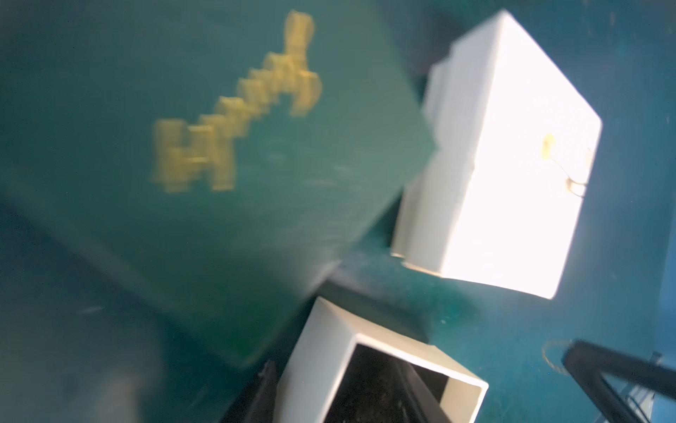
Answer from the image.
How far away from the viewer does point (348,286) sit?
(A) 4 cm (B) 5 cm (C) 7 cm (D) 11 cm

D

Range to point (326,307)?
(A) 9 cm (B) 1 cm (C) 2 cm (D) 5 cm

A

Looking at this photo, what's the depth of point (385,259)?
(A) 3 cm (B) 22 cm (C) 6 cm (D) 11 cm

D

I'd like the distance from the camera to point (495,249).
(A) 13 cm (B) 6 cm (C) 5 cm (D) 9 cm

D

